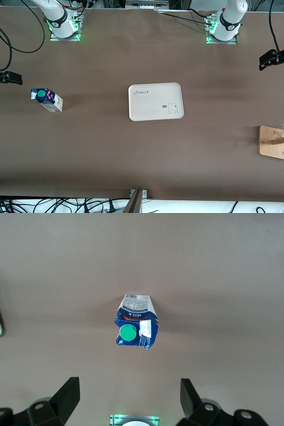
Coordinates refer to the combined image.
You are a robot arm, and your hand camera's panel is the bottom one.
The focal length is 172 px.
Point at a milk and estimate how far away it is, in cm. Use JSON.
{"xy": [135, 326], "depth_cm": 32.8}
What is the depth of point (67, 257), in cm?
46.2
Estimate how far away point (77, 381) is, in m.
0.148
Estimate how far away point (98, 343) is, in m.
0.554
